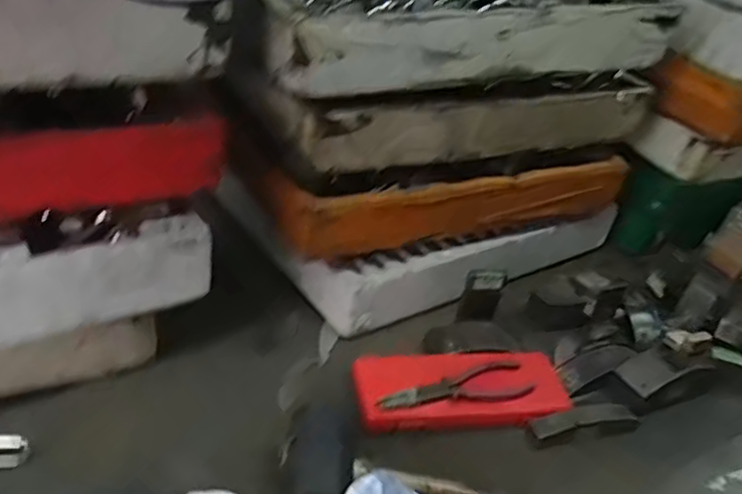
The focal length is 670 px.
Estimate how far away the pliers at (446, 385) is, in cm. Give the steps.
Edges: (379, 399), (535, 386)
Physical size across the view ~ 18.3 cm
Size in the image = sqrt((535 - 379)**2 + (399 - 386)**2) = 157 px
Depth = focal length * physical size / size in the image = 670 * 18.3 / 157 = 78.1 cm
